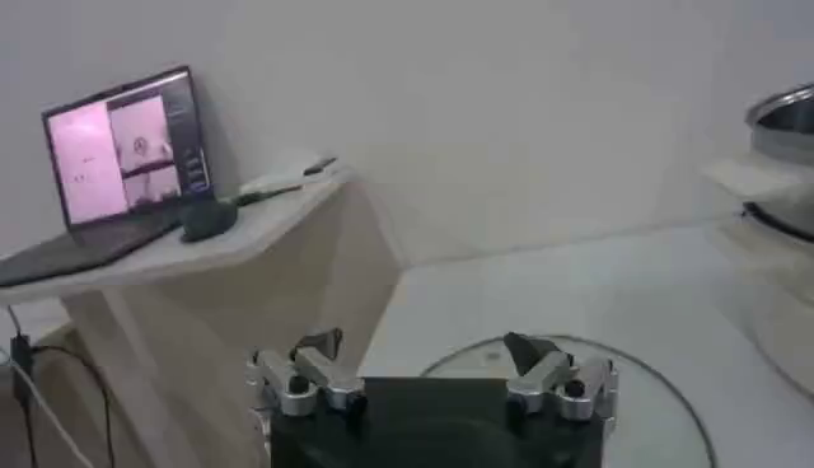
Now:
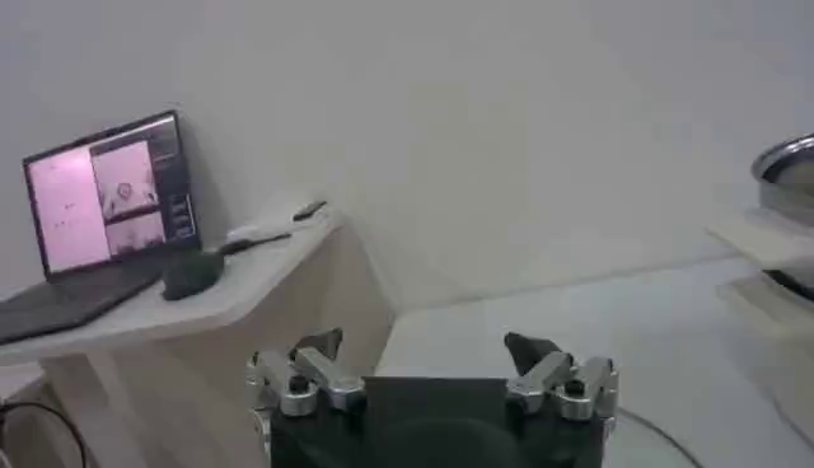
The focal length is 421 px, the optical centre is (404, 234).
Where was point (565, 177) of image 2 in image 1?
[571, 136]
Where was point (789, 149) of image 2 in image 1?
[784, 100]
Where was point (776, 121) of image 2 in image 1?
[788, 80]
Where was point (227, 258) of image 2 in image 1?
[240, 209]
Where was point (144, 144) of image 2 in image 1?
[159, 99]
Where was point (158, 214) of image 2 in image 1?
[173, 168]
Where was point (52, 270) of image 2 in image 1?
[73, 221]
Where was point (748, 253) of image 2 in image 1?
[735, 191]
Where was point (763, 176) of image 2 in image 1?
[758, 122]
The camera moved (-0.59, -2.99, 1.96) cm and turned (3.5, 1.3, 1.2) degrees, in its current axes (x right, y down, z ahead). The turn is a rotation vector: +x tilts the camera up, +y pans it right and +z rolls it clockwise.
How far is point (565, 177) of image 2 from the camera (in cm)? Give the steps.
In image 1: (571, 136)
Lens distortion: small
Without the rotation = (571, 136) rotated by (-3.5, -1.3, -1.2) degrees = (556, 160)
Disparity in y = 160 − 177 = -17 px
Pixels from centre = 160 − 234 = -74 px
Depth = (focal length × move down − pixels from centre × move ahead) / disparity = (421 × (-2.99) − (-74) × 1.96) / (-17) = (-1258.79 − (-145.04)) / (-17) = -1113.75 / (-17) = 65.5 cm
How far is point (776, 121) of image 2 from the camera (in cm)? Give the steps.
In image 1: (788, 80)
Lens distortion: small
Without the rotation = (788, 80) rotated by (-3.5, -1.3, -1.2) degrees = (760, 104)
Disparity in y = 104 − 121 = -17 px
Pixels from centre = 104 − 234 = -130 px
Depth = (focal length × move down − pixels from centre × move ahead) / disparity = (421 × (-2.99) − (-130) × 1.96) / (-17) = (-1258.79 − (-254.8)) / (-17) = -1003.99 / (-17) = 59.1 cm
